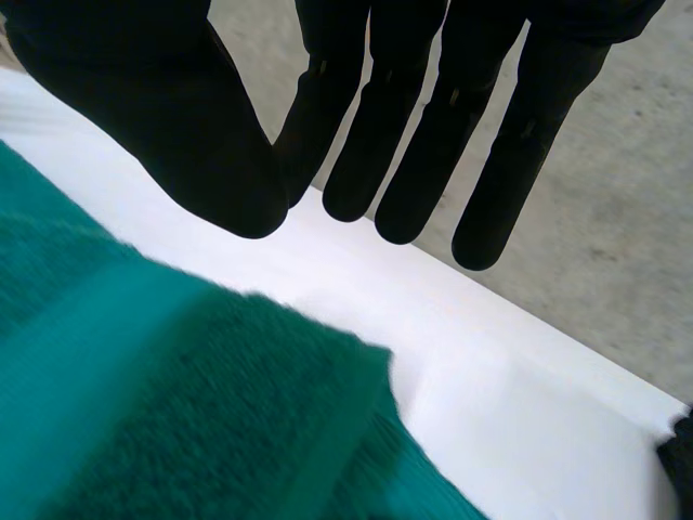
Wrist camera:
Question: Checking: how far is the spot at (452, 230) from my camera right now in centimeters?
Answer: Somewhere near 57.5 cm.

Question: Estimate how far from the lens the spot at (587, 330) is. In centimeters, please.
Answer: Estimated at 54.3 cm.

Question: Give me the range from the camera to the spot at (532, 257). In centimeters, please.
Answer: Maybe 54.9 cm.

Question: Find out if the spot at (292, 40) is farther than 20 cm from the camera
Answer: Yep

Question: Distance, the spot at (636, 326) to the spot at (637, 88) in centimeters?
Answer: That's roughly 28.2 cm.

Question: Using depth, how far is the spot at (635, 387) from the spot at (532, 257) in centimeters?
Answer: Around 18.4 cm, point to point.

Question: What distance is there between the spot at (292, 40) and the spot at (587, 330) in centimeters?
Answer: I'd say 55.6 cm.

